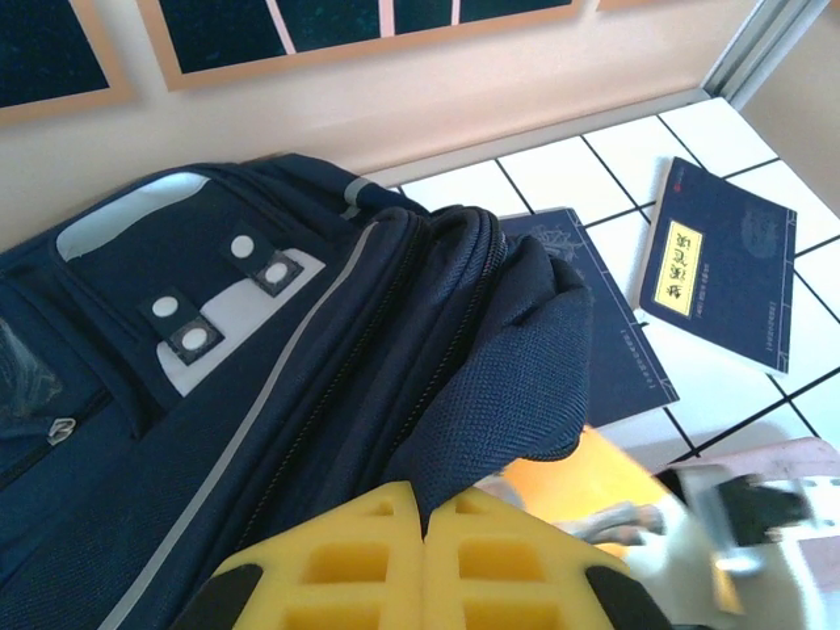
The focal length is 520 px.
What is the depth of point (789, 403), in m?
0.402
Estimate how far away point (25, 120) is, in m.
0.304
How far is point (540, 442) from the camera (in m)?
0.091
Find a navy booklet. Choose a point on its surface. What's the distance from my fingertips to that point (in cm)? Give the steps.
Where the fingertips would meet: pixel (425, 507), depth ≈ 9.4 cm
Navy booklet: pixel (721, 269), depth ≈ 44.7 cm
Ahead = object depth - fingertip depth = 44.7 - 9.4 = 35.3 cm
Right of the fingertips ≈ 26.2 cm
Down from the fingertips ≈ -7.6 cm
Distance = sqrt(ahead^2 + right^2 + down^2) = sqrt(35.3^2 + 26.2^2 + (-7.6)^2) = 44.6 cm
